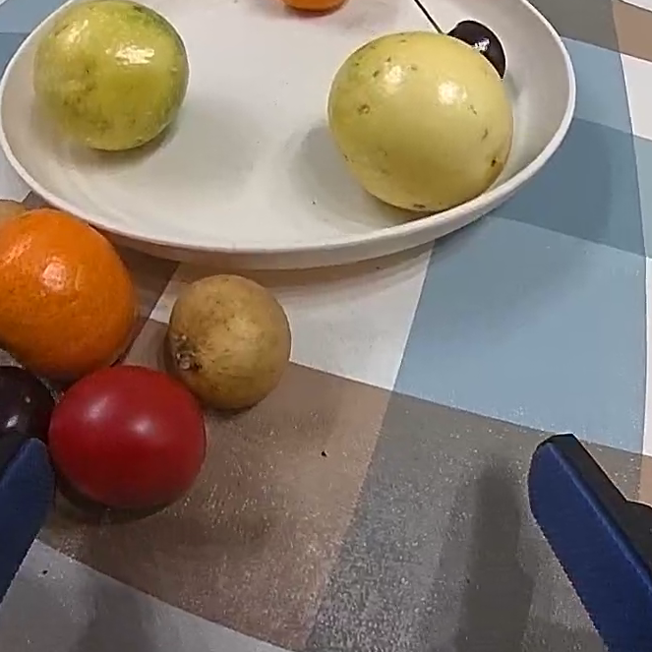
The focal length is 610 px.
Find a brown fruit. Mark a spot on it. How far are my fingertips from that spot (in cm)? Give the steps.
Where the fingertips would meet: pixel (296, 446), depth ≈ 12.9 cm
Brown fruit: pixel (225, 345), depth ≈ 12.3 cm
Ahead = object depth - fingertip depth = 12.3 - 12.9 = -0.6 cm
Right of the fingertips ≈ -1.5 cm
Down from the fingertips ≈ -2.3 cm
Distance = √(ahead² + right² + down²) = √((-0.6)² + (-1.5)² + (-2.3)²) = 2.8 cm
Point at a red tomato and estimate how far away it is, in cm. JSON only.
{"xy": [127, 434], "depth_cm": 10.7}
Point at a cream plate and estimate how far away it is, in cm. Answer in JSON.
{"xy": [248, 181], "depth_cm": 18.2}
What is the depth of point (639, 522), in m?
0.076
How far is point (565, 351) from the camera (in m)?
0.145
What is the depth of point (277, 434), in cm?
13.6
